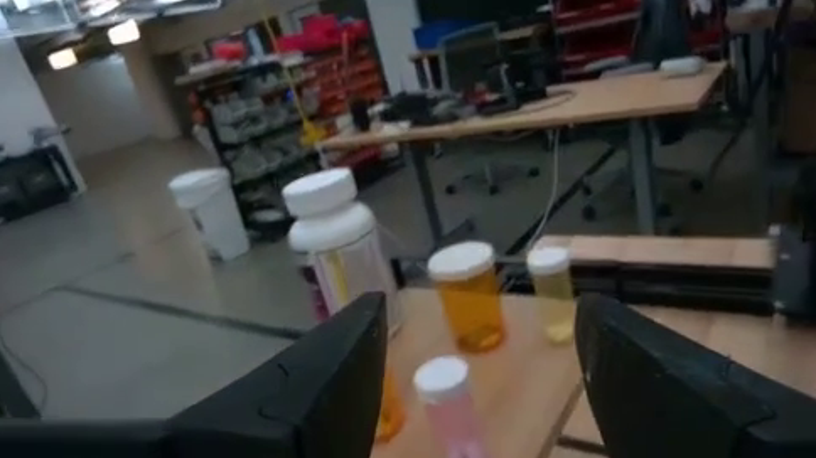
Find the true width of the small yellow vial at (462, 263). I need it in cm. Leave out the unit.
4.0
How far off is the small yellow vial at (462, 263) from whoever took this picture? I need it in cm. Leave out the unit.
36.8
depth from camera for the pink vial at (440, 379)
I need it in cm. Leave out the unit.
25.8
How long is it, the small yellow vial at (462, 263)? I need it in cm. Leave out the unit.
7.5
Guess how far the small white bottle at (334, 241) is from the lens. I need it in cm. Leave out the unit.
38.8
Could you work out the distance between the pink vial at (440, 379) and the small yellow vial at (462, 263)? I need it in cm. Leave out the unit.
12.1
